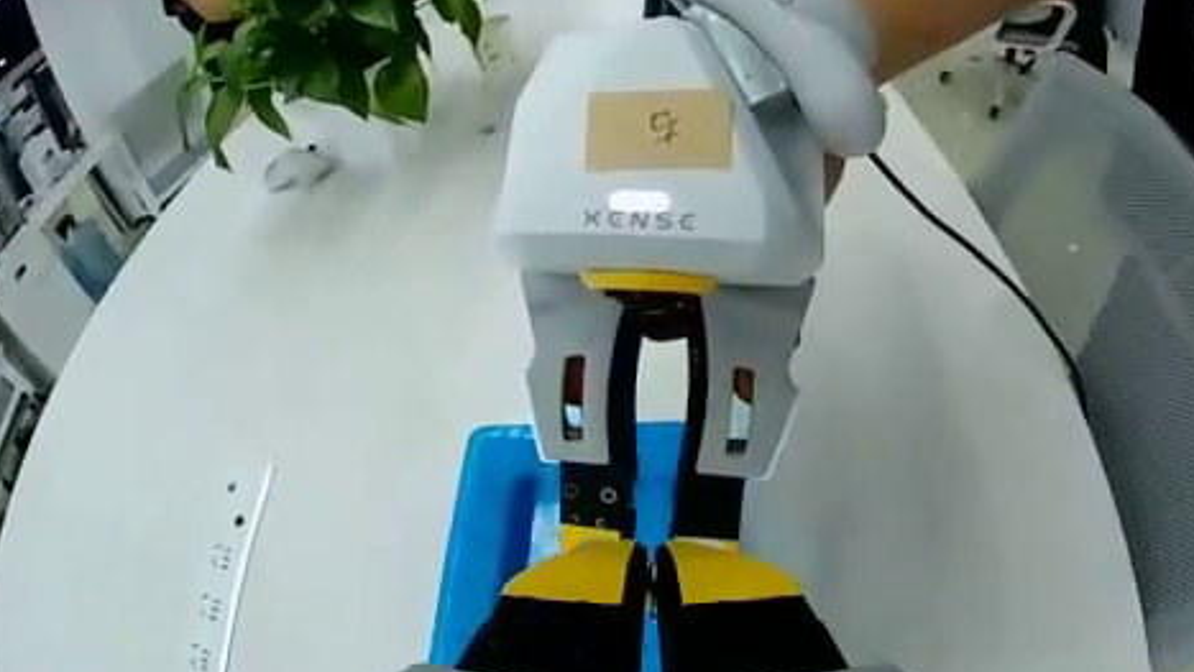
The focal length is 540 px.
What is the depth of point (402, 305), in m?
0.418
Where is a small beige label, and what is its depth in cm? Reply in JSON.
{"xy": [678, 129], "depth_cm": 9.1}
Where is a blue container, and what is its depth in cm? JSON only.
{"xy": [502, 527], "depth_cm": 27.2}
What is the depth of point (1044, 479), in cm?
24.7
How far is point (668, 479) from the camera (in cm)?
28.3
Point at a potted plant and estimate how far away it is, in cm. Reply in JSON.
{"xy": [333, 34], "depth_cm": 41.6}
